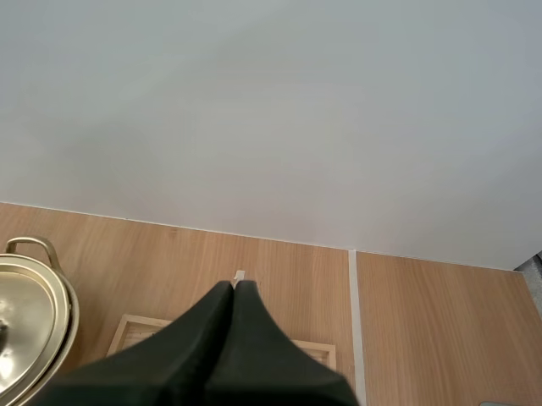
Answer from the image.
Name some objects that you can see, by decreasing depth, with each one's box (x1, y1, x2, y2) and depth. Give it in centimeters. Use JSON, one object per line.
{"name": "wooden tray", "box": [107, 315, 336, 370], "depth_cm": 39.6}
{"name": "gold metal pot", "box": [0, 237, 80, 406], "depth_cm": 34.0}

